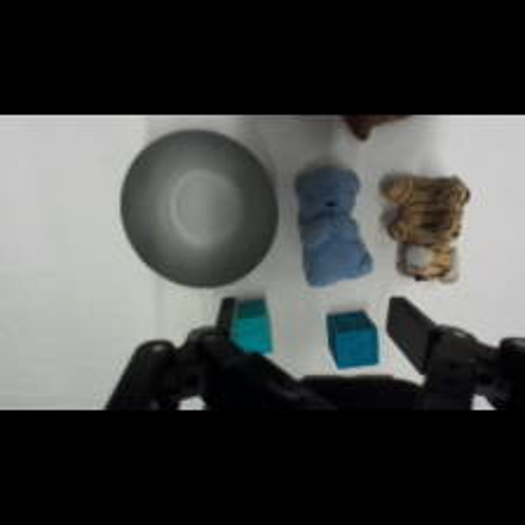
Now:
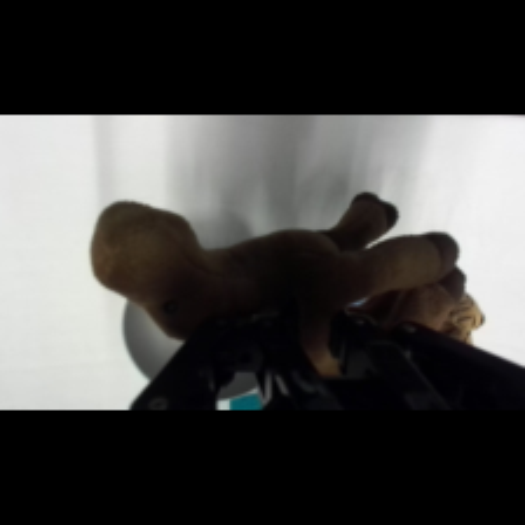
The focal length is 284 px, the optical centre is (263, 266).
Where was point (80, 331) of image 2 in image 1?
[88, 232]
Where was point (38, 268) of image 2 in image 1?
[49, 169]
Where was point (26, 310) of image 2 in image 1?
[41, 211]
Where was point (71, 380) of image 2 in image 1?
[82, 282]
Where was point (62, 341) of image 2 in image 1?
[72, 242]
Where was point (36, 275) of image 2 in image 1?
[47, 176]
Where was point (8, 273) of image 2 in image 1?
[23, 174]
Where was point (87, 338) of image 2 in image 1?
[95, 240]
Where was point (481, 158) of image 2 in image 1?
out of view
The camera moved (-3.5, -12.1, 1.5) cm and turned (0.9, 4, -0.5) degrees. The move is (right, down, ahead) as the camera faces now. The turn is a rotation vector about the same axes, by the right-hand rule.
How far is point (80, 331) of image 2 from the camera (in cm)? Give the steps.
Match in image 1: (88, 232)
Lens distortion: small
Corrected for the turn = (88, 232) rotated by (-0.9, -4, 0.5) degrees = (60, 233)
Disparity in y = 233 - 331 = -98 px
Pixels from centre = 233 - 266 = -33 px
Depth = (focal length · move down - pixels from centre · move ahead) / disparity = (284 · (-12.1) - (-33) · 1.5) / (-98) = (-3436.4 - (-49.5)) / (-98) = -3386.9 / (-98) = 34.6 cm
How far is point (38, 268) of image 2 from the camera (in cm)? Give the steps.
Match in image 1: (49, 169)
Lens distortion: small
Corrected for the turn = (49, 169) rotated by (-0.9, -4, 0.5) degrees = (18, 166)
Disparity in y = 166 - 268 = -102 px
Pixels from centre = 166 - 266 = -100 px
Depth = (focal length · move down - pixels from centre · move ahead) / disparity = (284 · (-12.1) - (-100) · 1.5) / (-102) = (-3436.4 - (-150)) / (-102) = -3286.4 / (-102) = 32.2 cm
